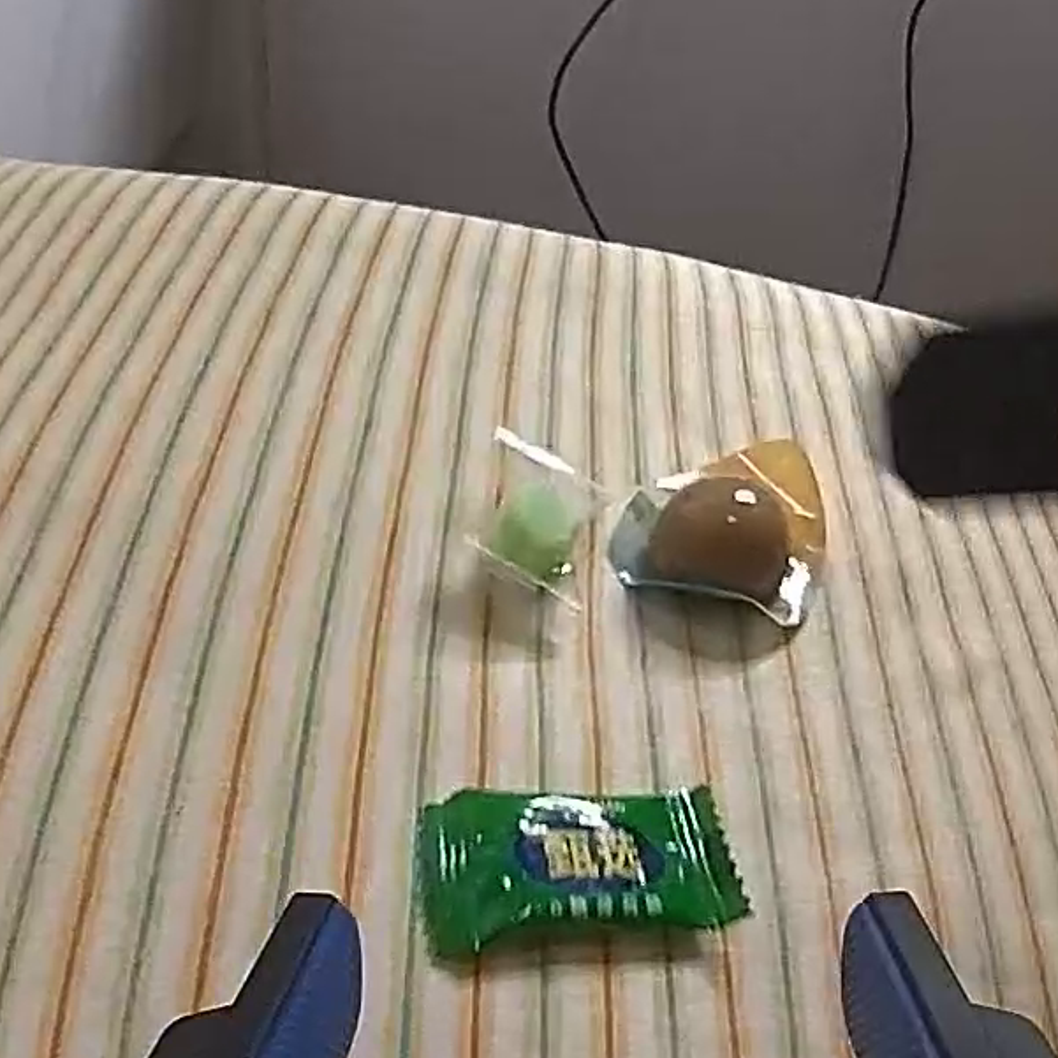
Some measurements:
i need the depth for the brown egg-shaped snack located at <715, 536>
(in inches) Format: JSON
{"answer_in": 7.7}
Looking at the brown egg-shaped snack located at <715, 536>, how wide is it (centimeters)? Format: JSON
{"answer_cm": 2.6}
